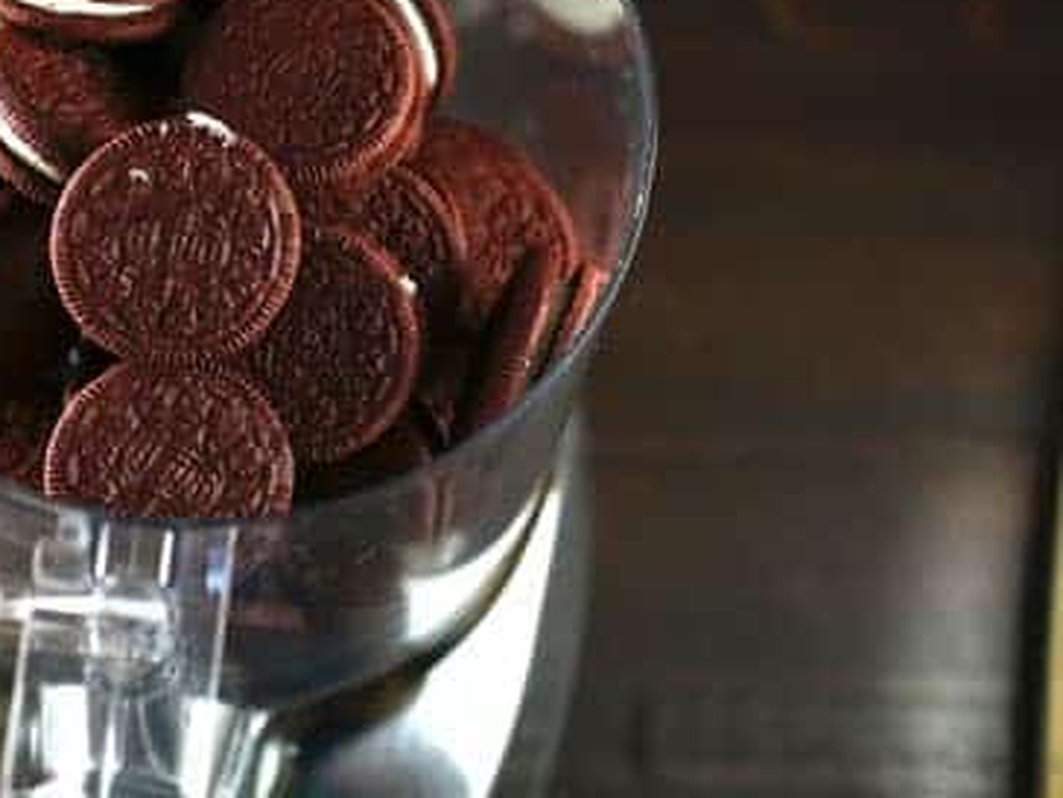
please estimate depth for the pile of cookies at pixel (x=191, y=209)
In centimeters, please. 66.0 centimeters
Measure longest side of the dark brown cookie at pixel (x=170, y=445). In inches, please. 1.7 inches
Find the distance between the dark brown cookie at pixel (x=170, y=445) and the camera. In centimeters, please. 66.1 centimeters
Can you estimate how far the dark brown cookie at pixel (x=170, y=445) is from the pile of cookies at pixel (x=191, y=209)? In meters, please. 0.044 meters
